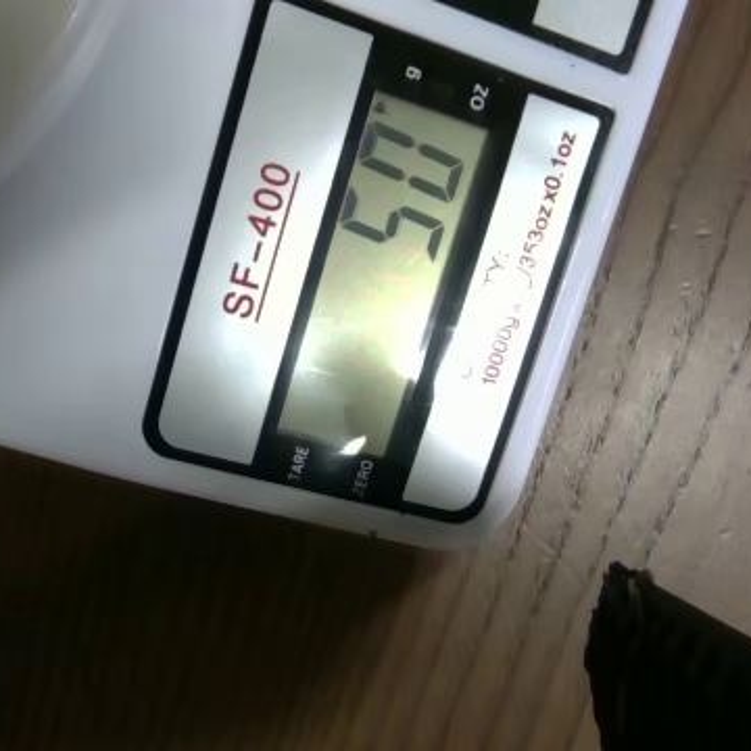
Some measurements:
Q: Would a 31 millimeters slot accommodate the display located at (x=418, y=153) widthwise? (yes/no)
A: Yes.
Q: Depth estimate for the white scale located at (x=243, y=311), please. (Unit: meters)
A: 0.099 meters.
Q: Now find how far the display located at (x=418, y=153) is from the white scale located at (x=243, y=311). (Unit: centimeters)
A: 3.5 centimeters.
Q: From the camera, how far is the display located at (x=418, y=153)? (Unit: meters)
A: 0.100 meters.
